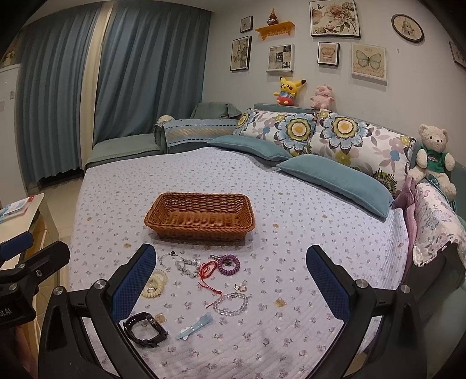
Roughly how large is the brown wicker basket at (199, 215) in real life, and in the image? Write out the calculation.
True size ~ 29.5 cm
Opposite edges: (145, 215), (255, 218)
Apparent size = sqrt((255 - 145)**2 + (218 - 215)**2) = 110 px
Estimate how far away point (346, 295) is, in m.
0.060
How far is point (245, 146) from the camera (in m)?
1.103
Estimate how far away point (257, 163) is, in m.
1.055
